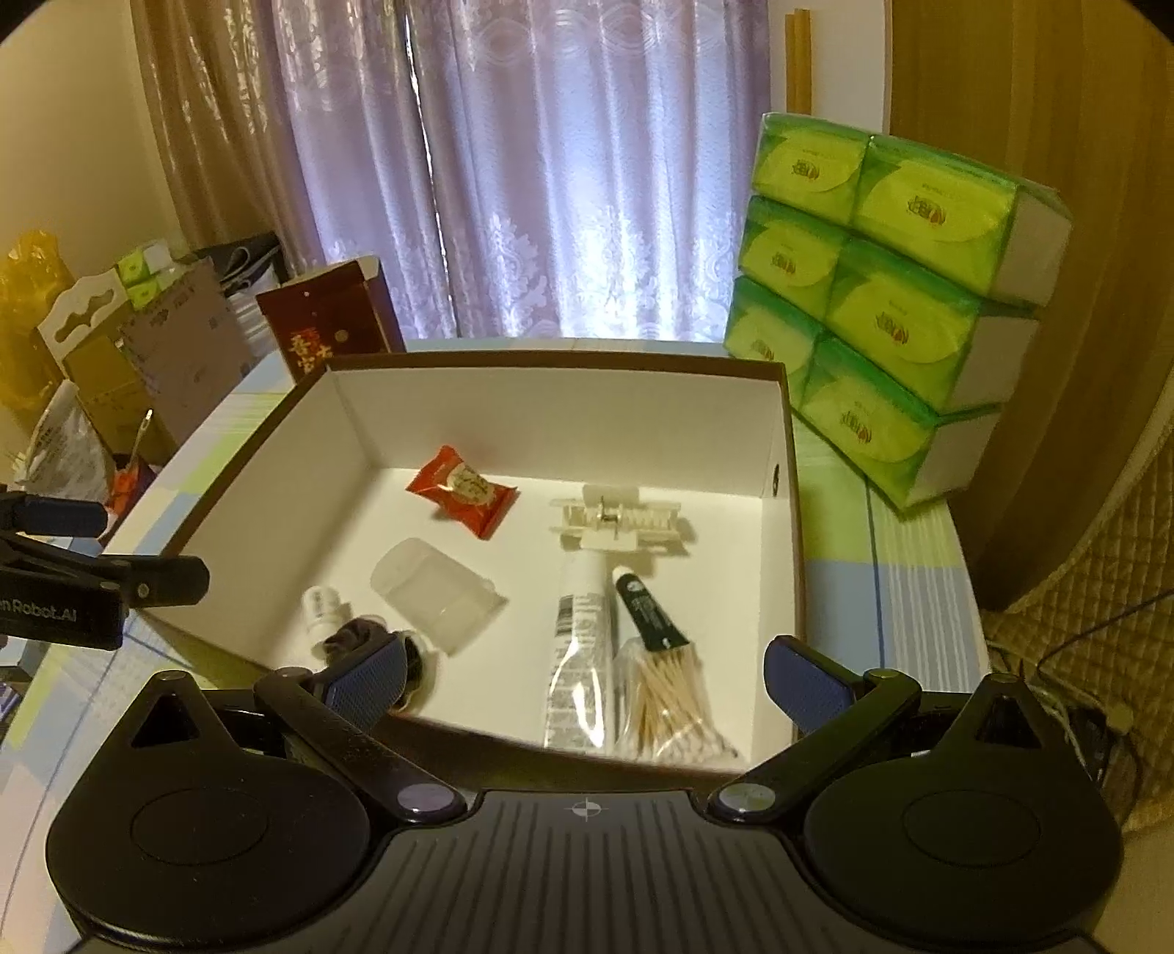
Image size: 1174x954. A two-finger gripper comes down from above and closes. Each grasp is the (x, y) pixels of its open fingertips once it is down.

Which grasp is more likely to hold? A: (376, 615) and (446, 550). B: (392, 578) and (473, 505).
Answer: A

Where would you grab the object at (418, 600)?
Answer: [[385, 638], [468, 552]]

